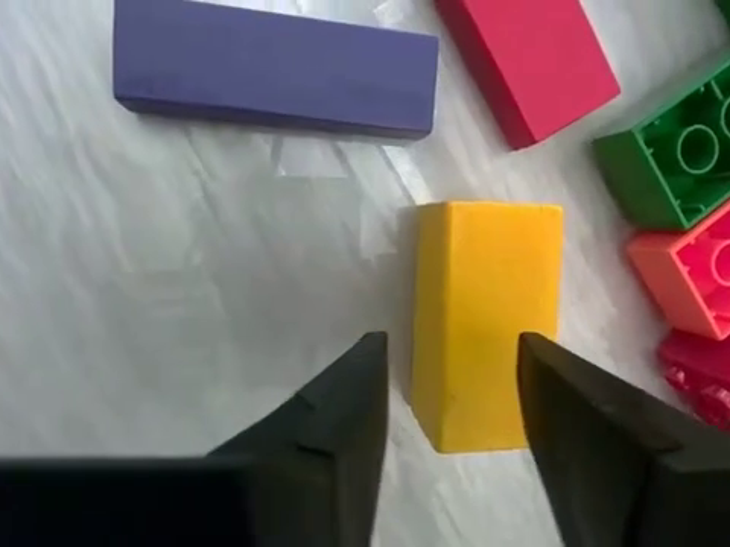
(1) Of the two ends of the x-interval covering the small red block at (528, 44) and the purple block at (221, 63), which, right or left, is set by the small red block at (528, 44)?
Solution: right
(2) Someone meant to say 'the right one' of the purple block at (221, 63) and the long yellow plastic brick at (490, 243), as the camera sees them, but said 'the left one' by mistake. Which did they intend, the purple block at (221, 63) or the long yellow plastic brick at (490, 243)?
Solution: the long yellow plastic brick
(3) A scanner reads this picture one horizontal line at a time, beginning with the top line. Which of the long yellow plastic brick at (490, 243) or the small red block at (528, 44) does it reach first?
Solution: the small red block
